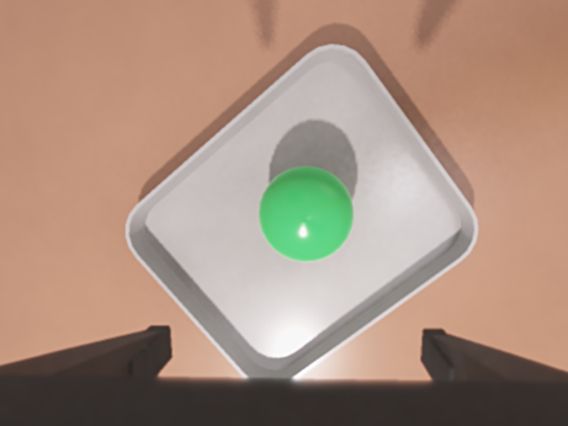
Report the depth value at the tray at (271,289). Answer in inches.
11.0 in
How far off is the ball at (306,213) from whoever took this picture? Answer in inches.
8.1 in
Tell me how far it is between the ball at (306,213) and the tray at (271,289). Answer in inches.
4.0 in
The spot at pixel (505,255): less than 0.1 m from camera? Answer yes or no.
no
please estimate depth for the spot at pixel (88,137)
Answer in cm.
29.0 cm
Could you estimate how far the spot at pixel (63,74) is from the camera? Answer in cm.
28.7 cm
